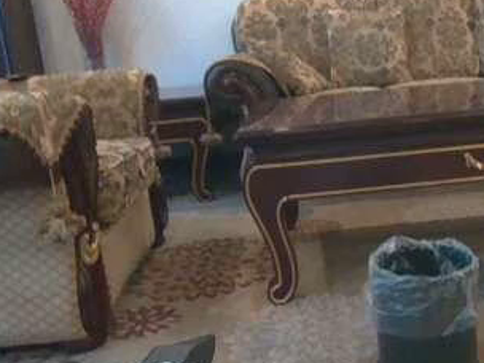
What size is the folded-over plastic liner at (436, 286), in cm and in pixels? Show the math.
Real size ≈ 21.1 cm
Edge pixels: (370, 285), (475, 288)
Size in the image = √((475 - 370)² + (288 - 285)²) = 105 px
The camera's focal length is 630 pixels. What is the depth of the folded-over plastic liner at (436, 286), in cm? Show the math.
Depth = focal length · real size / size in the image = 630 · 21.1 / 105 = 126.6 cm
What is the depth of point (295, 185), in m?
1.728
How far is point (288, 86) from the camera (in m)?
2.891
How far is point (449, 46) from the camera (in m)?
3.379
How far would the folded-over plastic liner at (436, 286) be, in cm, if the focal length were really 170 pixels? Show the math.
Depth = focal length · real size / size in the image = 170 · 21.1 / 105 = 34.2 cm
